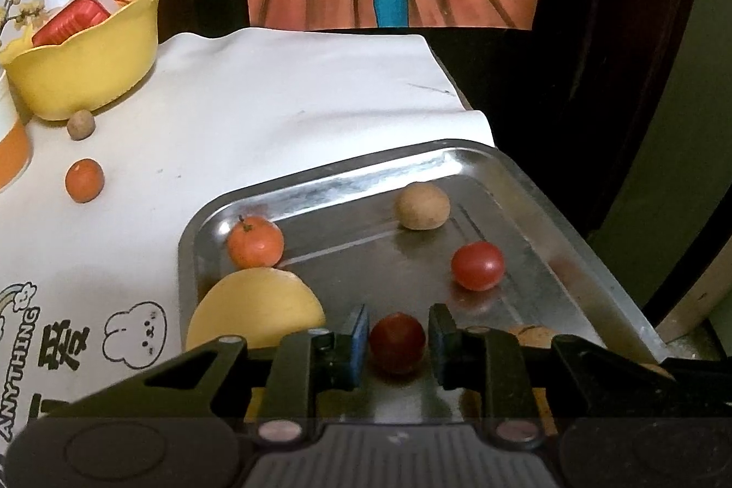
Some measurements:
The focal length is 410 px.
Making a two-panel strip of the small orange fruit near (84, 180) and the yellow fruit near (263, 305) arranged as they are in the photo, which panel goes on the right, the yellow fruit near (263, 305) or the small orange fruit near (84, 180)?
Answer: the yellow fruit
Which direction, as seen by the camera, would carry the small orange fruit near (84, 180) toward the yellow fruit near (263, 305) rather than away from it: right or left?
Answer: right
If the camera focused exactly on the yellow fruit near (263, 305), would the small orange fruit near (84, 180) be blurred because it lies in front of the focus or behind the focus?
Answer: behind the focus
